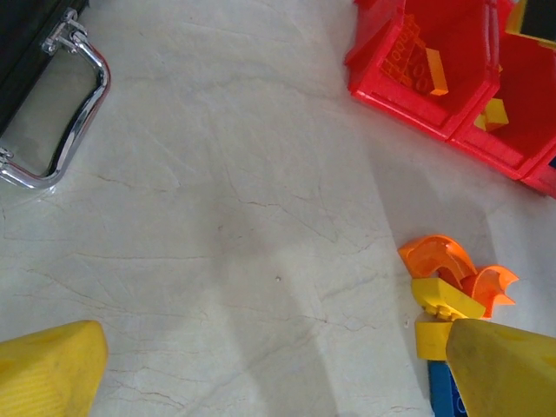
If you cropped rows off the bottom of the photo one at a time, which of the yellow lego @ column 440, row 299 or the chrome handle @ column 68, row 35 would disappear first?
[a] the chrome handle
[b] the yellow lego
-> b
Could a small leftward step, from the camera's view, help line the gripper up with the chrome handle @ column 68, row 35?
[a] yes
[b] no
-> a
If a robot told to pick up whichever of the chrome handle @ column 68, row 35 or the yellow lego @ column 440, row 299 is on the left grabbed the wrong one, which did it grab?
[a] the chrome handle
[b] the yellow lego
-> b
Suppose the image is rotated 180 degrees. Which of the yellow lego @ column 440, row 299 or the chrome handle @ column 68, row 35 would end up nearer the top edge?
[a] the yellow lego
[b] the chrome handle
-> a
